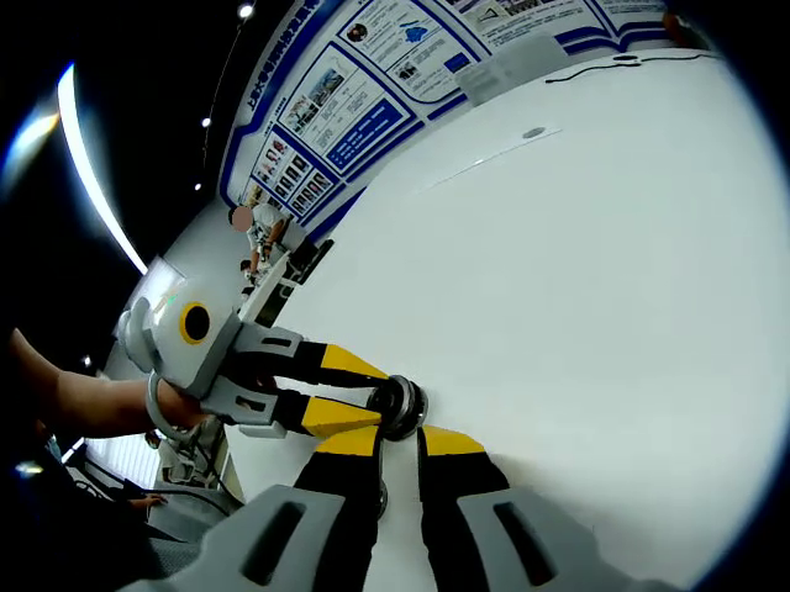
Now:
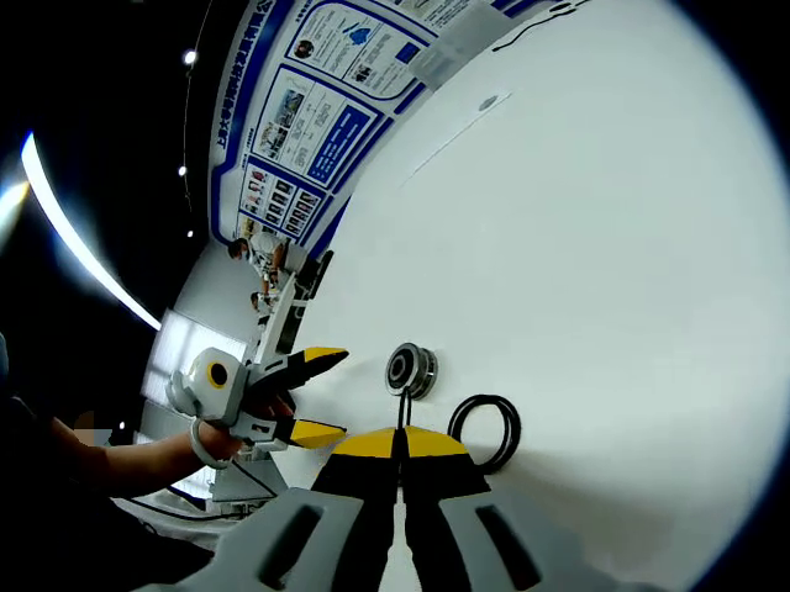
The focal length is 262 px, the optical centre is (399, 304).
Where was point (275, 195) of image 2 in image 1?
[290, 169]
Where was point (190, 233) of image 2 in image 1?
[198, 186]
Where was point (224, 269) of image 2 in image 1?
[220, 230]
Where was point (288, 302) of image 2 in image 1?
[276, 279]
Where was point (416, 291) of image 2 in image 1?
[417, 314]
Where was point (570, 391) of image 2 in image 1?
[569, 473]
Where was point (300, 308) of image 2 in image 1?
[287, 288]
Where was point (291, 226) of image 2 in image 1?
[298, 204]
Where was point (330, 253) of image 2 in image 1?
[330, 242]
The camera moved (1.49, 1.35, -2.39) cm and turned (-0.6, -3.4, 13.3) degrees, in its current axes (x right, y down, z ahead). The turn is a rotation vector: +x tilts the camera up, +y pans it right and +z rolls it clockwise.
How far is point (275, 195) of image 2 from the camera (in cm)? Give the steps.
In image 1: (290, 169)
Lens distortion: too large to triangulate
Depth ≈ 279.9 cm
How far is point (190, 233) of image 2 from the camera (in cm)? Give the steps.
In image 1: (198, 186)
Lens distortion: too large to triangulate
Depth ≈ 305.8 cm
